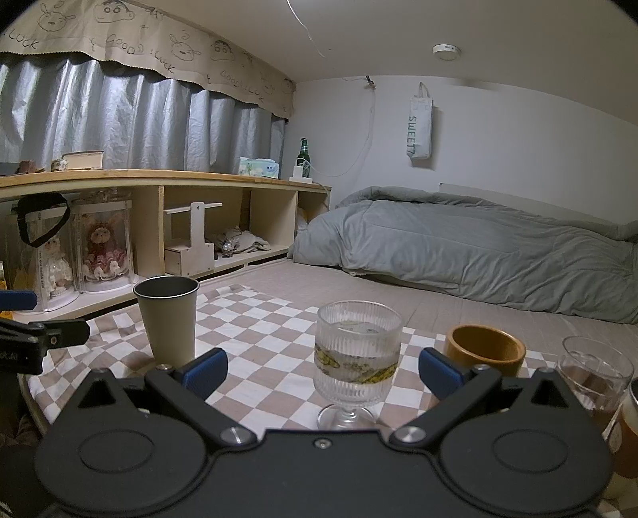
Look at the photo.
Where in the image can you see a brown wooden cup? <485, 349>
